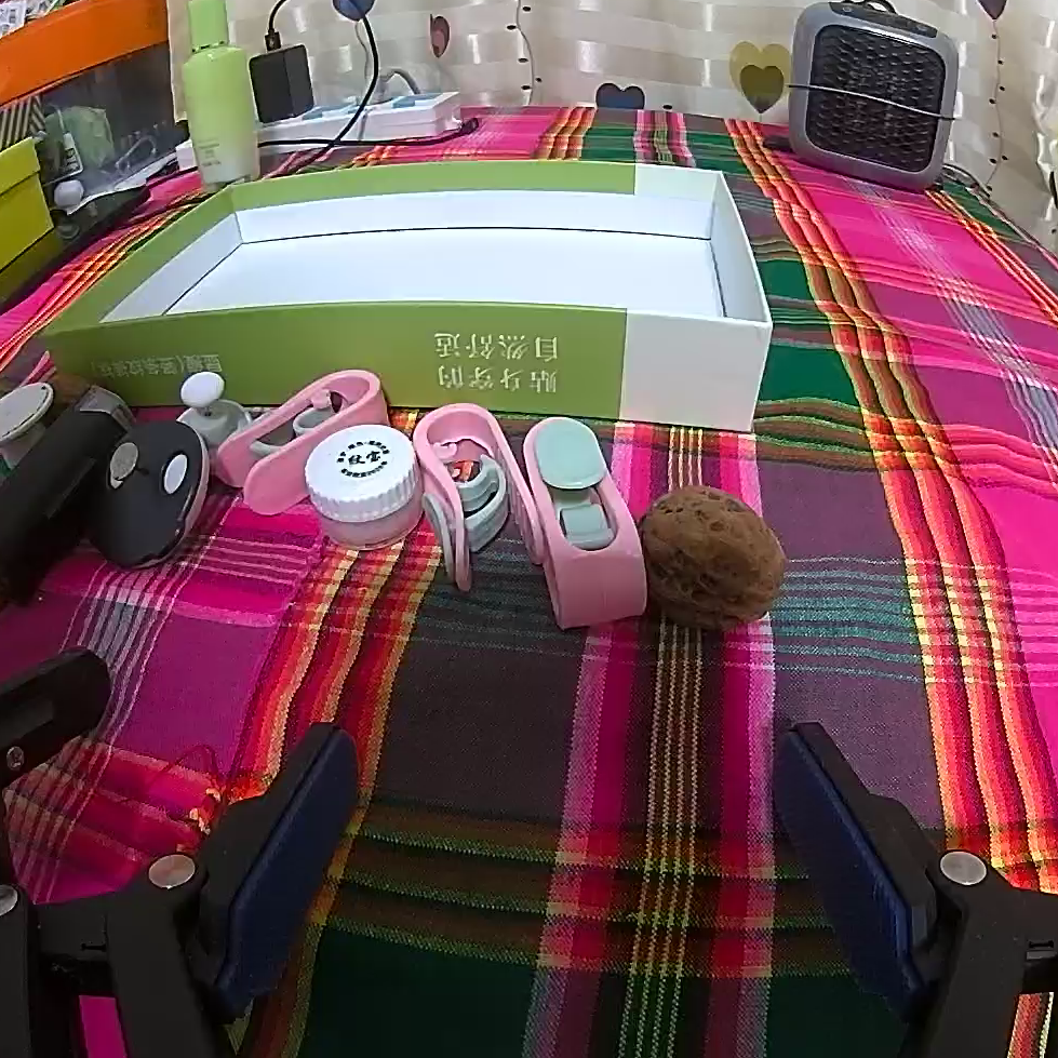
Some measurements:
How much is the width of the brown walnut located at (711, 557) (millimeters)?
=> 28
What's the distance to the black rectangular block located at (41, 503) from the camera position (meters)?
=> 0.140
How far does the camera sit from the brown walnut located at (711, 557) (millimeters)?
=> 126
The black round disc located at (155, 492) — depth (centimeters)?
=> 14.5
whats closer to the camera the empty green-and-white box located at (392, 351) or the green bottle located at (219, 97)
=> empty green-and-white box
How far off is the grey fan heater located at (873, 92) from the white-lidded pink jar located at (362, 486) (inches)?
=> 17.2
